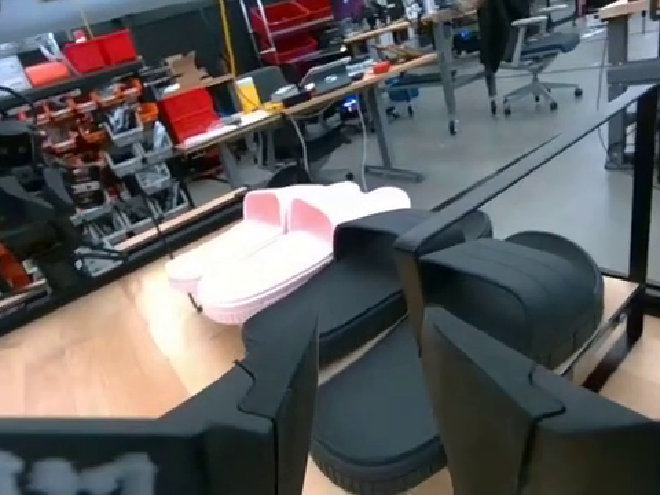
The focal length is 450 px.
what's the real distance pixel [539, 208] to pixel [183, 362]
2.24 m
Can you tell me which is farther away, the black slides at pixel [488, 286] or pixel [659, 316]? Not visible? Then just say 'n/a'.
pixel [659, 316]
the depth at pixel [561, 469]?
0.05 m
